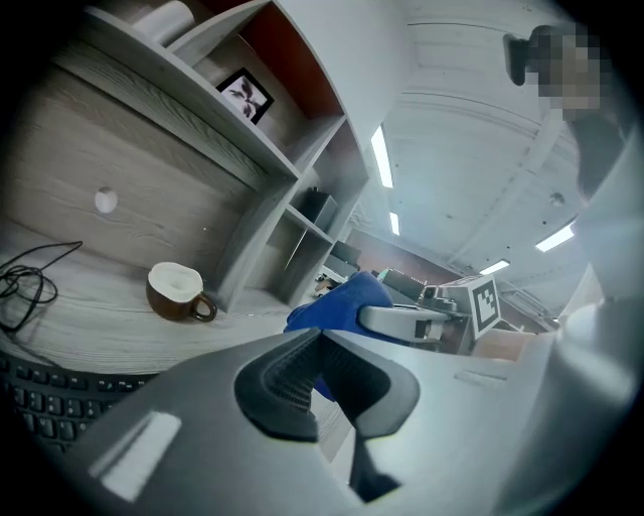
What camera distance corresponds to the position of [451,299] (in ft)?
0.515

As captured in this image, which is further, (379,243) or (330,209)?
(379,243)

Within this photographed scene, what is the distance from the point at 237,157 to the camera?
278 mm

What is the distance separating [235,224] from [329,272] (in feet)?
7.991

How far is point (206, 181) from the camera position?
268mm

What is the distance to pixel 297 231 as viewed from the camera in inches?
21.88

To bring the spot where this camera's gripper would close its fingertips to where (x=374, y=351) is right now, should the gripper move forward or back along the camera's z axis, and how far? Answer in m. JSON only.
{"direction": "back", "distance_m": 0.043}

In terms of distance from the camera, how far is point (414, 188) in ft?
8.363

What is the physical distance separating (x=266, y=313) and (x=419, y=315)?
14.70 inches

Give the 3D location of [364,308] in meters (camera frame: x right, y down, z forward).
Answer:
(0.050, 0.061, 0.165)

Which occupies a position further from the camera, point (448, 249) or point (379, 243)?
point (379, 243)

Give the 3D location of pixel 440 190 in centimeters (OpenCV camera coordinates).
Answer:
(210.5, -115.2, 215.8)

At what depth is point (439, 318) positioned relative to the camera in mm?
141

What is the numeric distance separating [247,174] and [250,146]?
0.088 metres

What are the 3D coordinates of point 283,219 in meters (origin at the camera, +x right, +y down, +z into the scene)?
(-0.126, -0.122, 0.486)

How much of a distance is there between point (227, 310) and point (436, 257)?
5650mm

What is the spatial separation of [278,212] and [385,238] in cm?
533.2

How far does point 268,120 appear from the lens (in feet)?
0.951

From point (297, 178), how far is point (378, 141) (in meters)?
1.931

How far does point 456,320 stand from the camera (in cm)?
13.6

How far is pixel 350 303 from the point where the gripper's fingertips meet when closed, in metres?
0.067

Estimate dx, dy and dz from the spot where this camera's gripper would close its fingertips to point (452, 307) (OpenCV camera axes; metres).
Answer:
(0.151, 0.010, 0.035)

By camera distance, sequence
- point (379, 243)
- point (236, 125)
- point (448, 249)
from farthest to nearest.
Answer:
point (379, 243) → point (448, 249) → point (236, 125)

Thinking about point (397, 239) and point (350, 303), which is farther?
point (397, 239)

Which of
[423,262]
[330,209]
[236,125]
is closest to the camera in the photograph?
[236,125]

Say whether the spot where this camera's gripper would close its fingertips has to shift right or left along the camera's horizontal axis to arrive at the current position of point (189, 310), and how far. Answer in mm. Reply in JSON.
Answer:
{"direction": "left", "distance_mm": 233}

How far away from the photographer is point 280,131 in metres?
0.327
